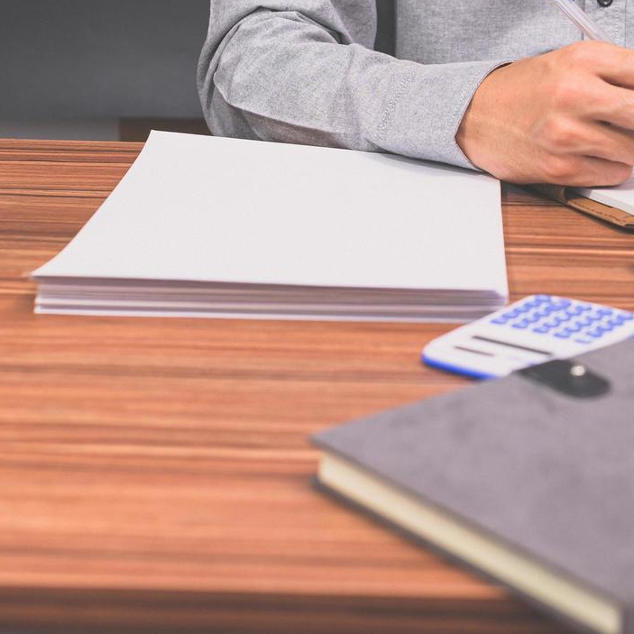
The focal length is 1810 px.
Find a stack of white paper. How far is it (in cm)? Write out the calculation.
Position in the image: (283, 238)
Edge pixels: (32, 274), (502, 234)
Span in the image = sqrt((502 - 32)^2 + (274 - 234)^2) = 472 px
Physical span: about 22.6 cm
Distance from the camera = focal length * physical span / span in the image = 1810 * 22.6 / 472 = 86.7 cm
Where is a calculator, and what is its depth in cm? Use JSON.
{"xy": [531, 336], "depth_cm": 76.4}
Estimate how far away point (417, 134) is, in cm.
104.5
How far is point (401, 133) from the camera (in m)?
1.05
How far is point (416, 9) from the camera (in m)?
1.32
